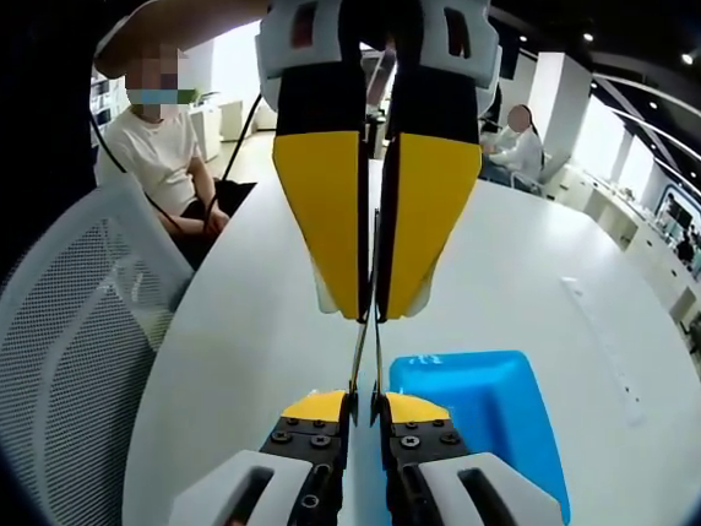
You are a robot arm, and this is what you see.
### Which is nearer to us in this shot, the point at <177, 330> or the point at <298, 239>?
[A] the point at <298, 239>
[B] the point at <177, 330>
B

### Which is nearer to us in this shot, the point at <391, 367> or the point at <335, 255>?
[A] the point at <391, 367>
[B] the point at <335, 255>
B

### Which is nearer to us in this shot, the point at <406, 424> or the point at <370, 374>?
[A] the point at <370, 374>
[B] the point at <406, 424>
B

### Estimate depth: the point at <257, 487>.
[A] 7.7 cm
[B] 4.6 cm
B

